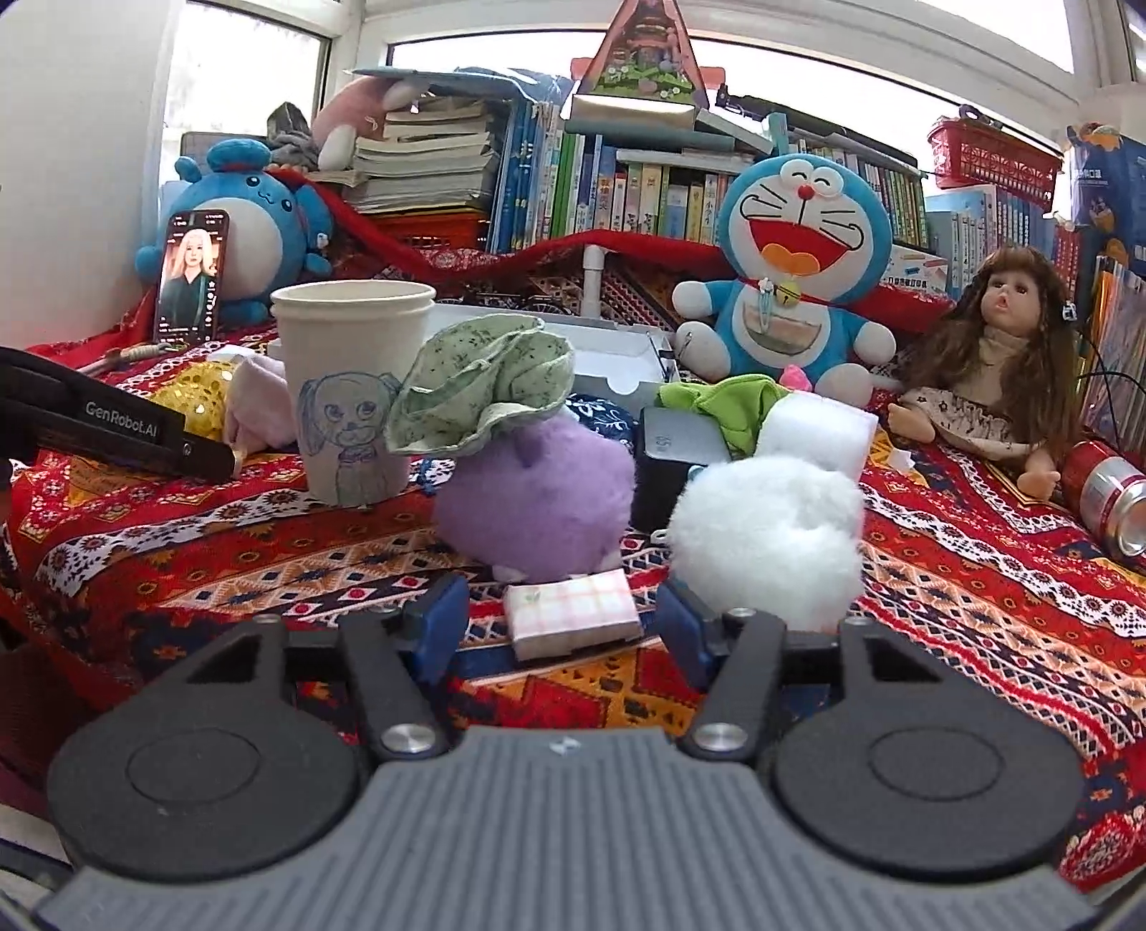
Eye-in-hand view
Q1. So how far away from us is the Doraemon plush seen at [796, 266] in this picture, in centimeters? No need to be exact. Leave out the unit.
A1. 43

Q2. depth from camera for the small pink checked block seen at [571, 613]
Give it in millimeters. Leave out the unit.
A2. 166

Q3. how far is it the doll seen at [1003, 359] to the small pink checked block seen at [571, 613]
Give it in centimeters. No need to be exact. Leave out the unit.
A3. 48

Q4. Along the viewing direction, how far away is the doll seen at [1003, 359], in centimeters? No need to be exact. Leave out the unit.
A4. 37

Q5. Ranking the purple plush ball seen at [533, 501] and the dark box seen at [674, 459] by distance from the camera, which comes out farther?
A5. dark box

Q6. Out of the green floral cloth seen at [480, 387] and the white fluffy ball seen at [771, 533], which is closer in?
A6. white fluffy ball

